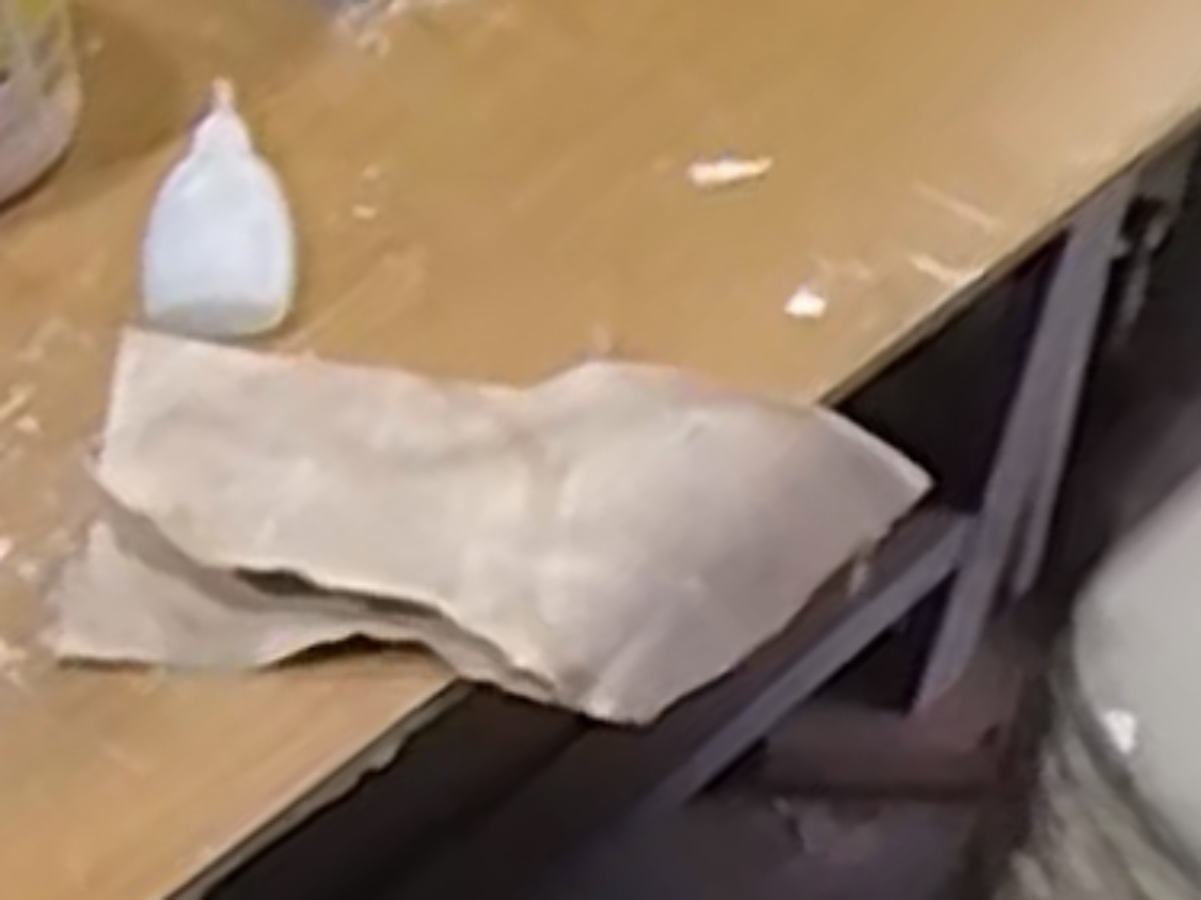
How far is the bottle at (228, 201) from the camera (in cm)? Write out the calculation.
Edges: (224, 88), (212, 342)
True size ≈ 7.3 cm
Size in pixels = √((224 − 212)² + (342 − 88)²) = 254 px
Focal length ≈ 2330 px
Depth = focal length × true size ÷ size in pixels = 2330 × 7.3 ÷ 254 = 67.0 cm
